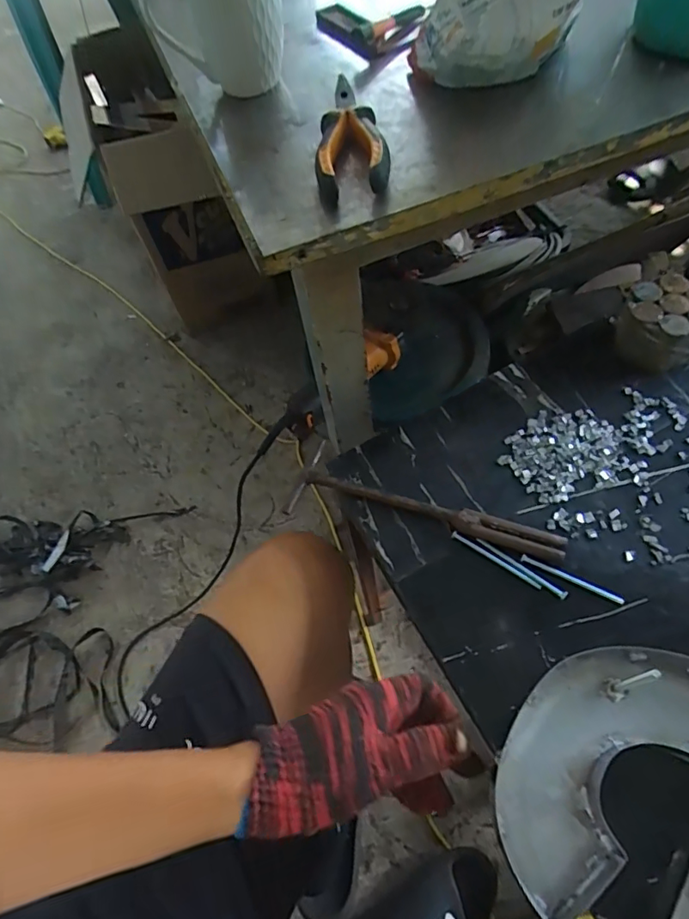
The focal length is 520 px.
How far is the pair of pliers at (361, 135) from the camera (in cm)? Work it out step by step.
Opposite edges: (348, 80), (371, 190)
Real size across the view ≈ 8.7 cm
Size in pixels = √((371 − 348)² + (190 − 80)²) = 112 px
Depth = focal length × real size / size in pixels = 520 × 8.7 / 112 = 40.4 cm
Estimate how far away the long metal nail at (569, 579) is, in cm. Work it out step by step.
Opposite edges: (522, 557), (624, 603)
Real size across the view ≈ 8.5 cm
Size in pixels = √((624 − 522)² + (603 − 557)²) = 112 px
Depth = focal length × real size / size in pixels = 520 × 8.5 / 112 = 39.5 cm
